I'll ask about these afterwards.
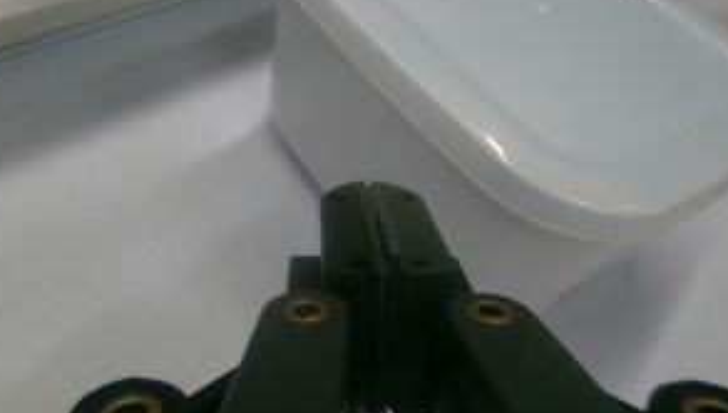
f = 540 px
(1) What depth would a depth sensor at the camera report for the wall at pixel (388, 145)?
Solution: I'd say 0.140 m.
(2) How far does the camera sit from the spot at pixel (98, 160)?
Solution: Approximately 0.161 m.
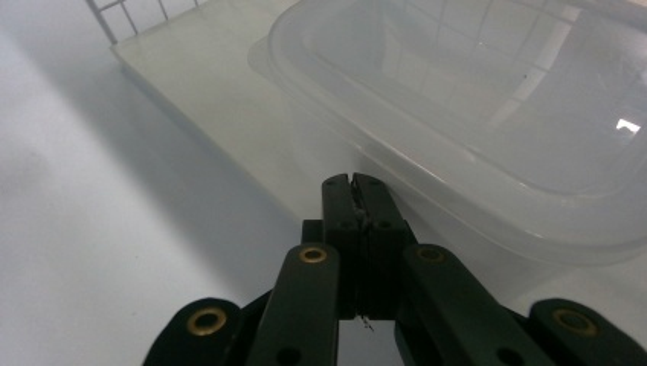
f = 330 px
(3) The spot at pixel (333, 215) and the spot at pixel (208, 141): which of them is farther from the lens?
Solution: It's the spot at pixel (208, 141).
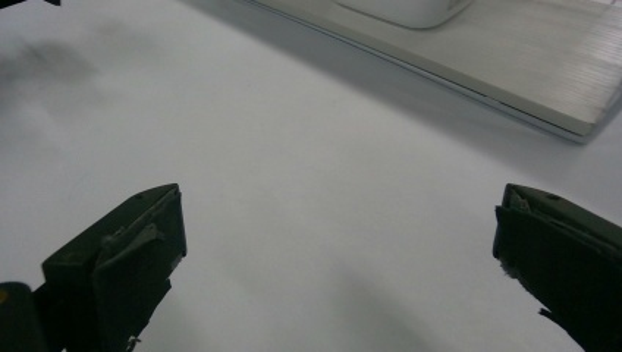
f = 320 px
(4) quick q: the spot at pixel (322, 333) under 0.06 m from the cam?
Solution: No.
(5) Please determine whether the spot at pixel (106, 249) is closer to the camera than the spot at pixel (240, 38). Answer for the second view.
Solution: Yes.
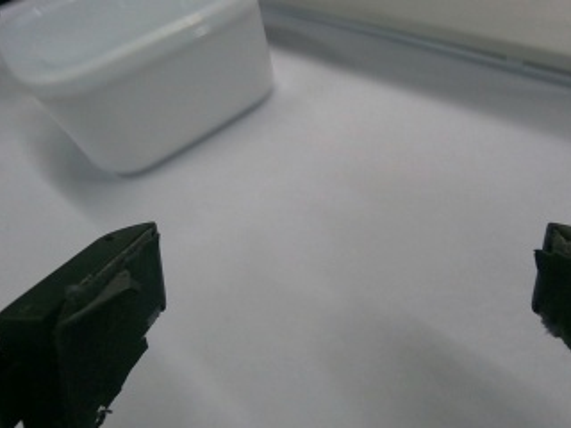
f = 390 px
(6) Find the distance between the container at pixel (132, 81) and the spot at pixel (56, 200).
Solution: 0.081 m or so.
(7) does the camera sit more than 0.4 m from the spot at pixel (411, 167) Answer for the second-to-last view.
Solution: No.
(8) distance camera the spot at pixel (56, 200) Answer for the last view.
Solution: About 0.214 m.
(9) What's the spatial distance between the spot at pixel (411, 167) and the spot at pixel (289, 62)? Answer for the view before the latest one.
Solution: That's roughly 0.145 m.
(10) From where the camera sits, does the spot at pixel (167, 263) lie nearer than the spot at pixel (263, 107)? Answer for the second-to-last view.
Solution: Yes.
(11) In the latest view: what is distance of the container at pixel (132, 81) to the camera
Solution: Around 0.182 m.
